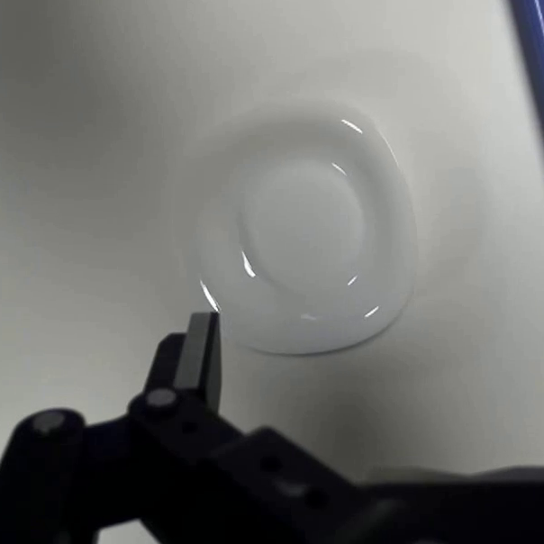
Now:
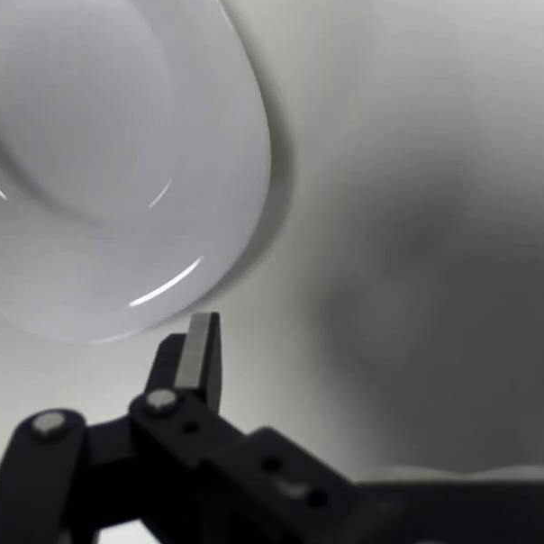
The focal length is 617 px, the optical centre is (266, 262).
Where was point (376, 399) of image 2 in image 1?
[401, 436]
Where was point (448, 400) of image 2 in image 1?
[441, 448]
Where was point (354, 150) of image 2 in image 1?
[444, 305]
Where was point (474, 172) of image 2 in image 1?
[497, 337]
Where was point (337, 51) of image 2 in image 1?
[454, 259]
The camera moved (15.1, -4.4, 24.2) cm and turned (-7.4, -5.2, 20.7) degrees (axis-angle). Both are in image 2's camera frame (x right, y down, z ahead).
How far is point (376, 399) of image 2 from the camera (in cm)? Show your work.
In image 1: (401, 436)
Lens distortion: small
Without the rotation = (401, 436) rotated by (7.4, 5.2, -20.7) degrees = (496, 289)
Disparity in x = 496 - 376 = 120 px
Pixels from centre = 496 - 266 = 230 px
Depth = (focal length * move right - pixels from centre * move ahead) / disparity = (617 * 15.1 - 230 * 24.2) / 120 = (9316.7 - 5566) / 120 = 3750.7 / 120 = 31.3 cm
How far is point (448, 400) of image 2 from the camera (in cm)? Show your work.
In image 1: (441, 448)
Lens distortion: small
Without the rotation = (441, 448) rotated by (7.4, 5.2, -20.7) degrees = (539, 287)
Disparity in y = 287 - 400 = -113 px
Pixels from centre = 287 - 262 = 25 px
Depth = (focal length * move down - pixels from centre * move ahead) / disparity = (617 * (-4.4) - 25 * 24.2) / (-113) = (-2714.8 - 605) / (-113) = -3319.8 / (-113) = 29.4 cm
